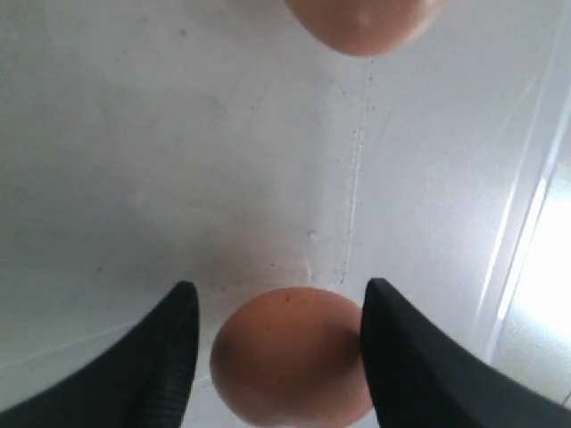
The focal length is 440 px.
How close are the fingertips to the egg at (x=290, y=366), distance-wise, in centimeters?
1.6 cm
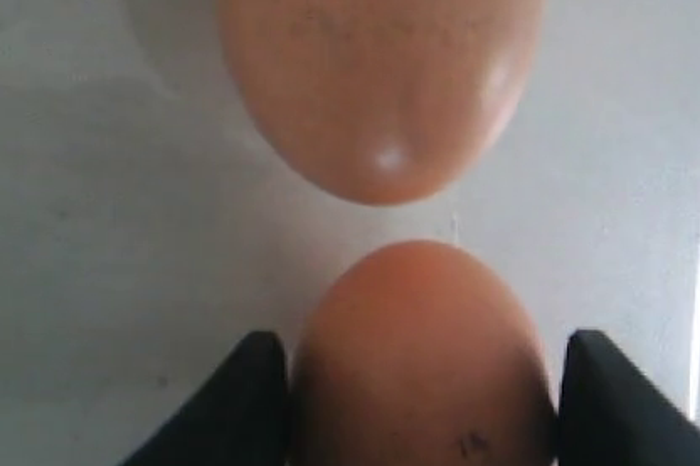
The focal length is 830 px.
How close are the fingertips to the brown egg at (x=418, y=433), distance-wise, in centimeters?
1.9 cm
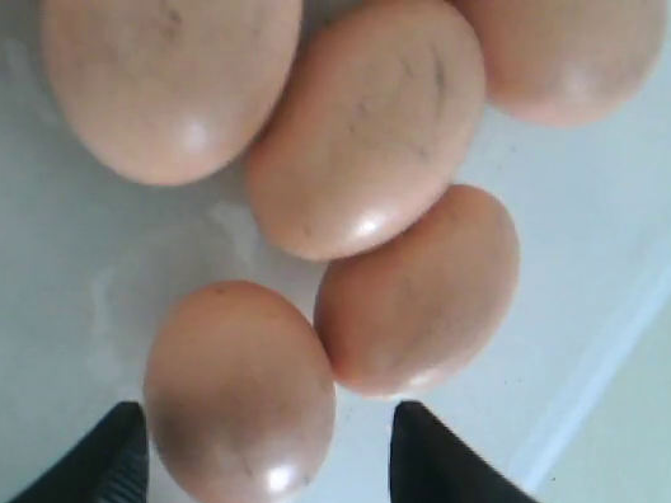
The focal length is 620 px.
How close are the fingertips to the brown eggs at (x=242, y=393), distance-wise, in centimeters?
1.2 cm
